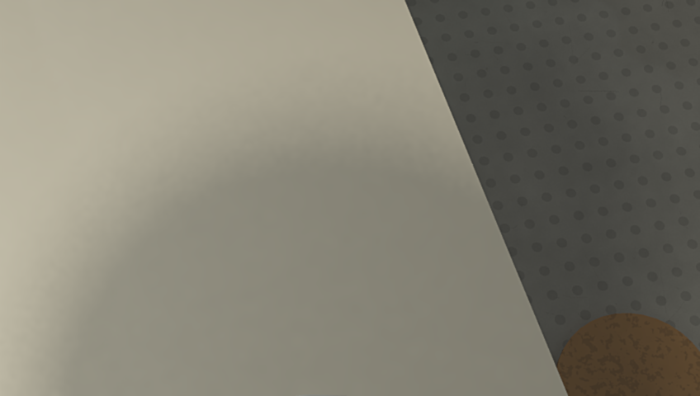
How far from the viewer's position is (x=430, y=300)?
246 millimetres

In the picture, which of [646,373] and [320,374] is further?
[646,373]

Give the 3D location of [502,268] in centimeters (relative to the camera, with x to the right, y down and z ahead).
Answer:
(3.3, 1.6, 25.1)

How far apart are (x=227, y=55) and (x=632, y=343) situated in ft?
1.580

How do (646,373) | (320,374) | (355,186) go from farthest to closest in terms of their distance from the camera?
(646,373), (355,186), (320,374)

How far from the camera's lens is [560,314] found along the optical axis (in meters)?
0.702

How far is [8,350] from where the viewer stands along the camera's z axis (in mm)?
235

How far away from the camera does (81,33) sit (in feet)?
0.892

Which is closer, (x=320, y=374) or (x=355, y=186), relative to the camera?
(x=320, y=374)

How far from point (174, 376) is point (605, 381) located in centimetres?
48.9

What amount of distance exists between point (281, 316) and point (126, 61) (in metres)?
0.074

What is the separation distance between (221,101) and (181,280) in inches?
1.81

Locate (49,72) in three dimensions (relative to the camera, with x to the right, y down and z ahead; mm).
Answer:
(-70, -29, 266)

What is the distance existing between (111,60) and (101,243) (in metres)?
0.048

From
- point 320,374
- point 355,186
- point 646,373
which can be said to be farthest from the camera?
point 646,373

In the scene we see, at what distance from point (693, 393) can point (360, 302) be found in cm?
48.9

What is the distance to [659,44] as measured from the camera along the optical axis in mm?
800

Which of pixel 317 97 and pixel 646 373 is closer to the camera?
pixel 317 97

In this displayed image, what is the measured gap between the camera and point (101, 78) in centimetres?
26.6

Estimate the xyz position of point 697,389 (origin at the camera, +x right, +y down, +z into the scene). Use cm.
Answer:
(20.8, 11.5, 68.1)

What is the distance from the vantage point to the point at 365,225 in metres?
0.253

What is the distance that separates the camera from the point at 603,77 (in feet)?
2.574

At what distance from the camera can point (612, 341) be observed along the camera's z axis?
0.692m
